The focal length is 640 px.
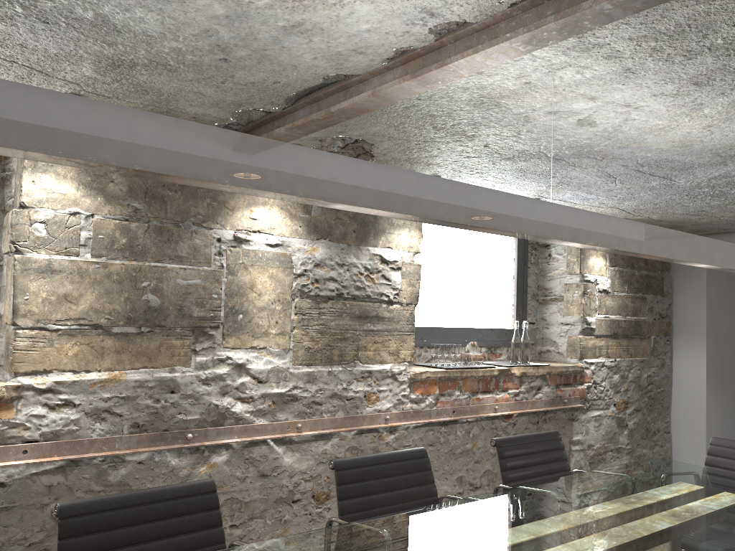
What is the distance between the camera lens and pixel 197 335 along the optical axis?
2.85m

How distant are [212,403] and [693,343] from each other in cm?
424

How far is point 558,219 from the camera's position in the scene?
6.45ft

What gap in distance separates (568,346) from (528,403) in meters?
0.74

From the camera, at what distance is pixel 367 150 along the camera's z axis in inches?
121

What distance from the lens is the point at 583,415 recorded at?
15.2 feet

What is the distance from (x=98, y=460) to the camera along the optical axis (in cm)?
256

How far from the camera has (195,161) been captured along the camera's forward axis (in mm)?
1242

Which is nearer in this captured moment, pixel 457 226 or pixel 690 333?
pixel 457 226

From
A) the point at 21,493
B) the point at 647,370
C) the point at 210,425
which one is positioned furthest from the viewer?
the point at 647,370

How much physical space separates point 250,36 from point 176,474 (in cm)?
188

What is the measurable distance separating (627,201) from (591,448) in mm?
1846

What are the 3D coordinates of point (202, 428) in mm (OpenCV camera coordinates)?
(-728, 677, 2812)

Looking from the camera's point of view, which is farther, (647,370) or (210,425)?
(647,370)

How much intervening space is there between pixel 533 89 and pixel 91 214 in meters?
1.77

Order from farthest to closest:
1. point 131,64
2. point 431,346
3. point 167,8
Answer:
point 431,346
point 131,64
point 167,8

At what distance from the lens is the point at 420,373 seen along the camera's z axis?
363cm

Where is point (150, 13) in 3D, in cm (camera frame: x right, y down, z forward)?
(-57, -69, 168)

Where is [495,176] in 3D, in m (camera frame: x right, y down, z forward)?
(0.69, -0.54, 3.44)

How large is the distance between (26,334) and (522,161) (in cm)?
230

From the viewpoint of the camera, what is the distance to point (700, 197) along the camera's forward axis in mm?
3805

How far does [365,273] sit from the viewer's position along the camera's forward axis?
11.2 feet

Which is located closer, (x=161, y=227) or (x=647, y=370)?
(x=161, y=227)
